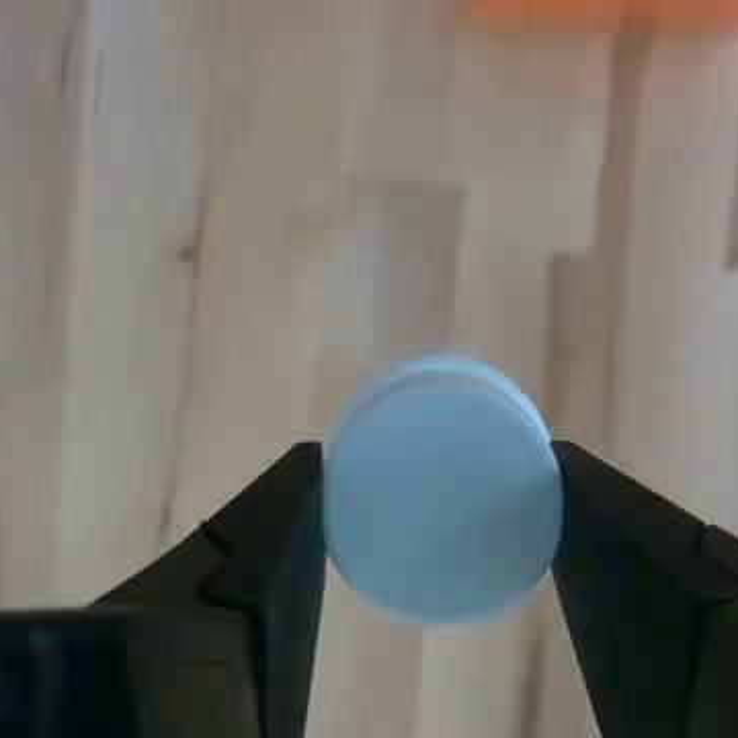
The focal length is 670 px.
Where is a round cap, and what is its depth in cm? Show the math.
Position in the image: (441, 464)
Edge pixels: (324, 488), (560, 488)
Span in pixels = 560 − 324 = 236 px
Real span ≈ 3.2 cm
Distance from the camera = focal length × real span ÷ span in pixels = 670 × 3.2 ÷ 236 = 9.1 cm
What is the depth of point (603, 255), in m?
0.219
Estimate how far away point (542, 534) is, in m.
0.092
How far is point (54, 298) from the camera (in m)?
0.231
